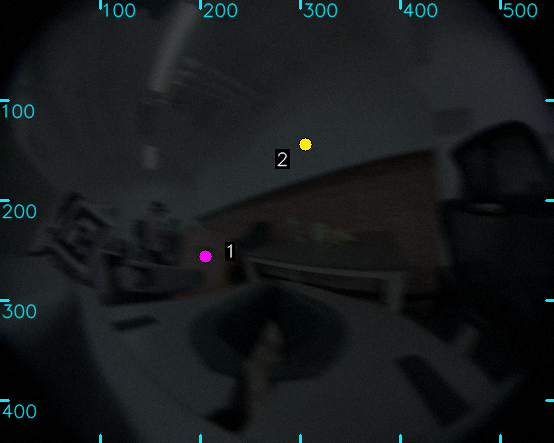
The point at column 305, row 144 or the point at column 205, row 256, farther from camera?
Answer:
the point at column 305, row 144
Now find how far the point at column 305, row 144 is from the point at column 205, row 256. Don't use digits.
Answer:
five feet
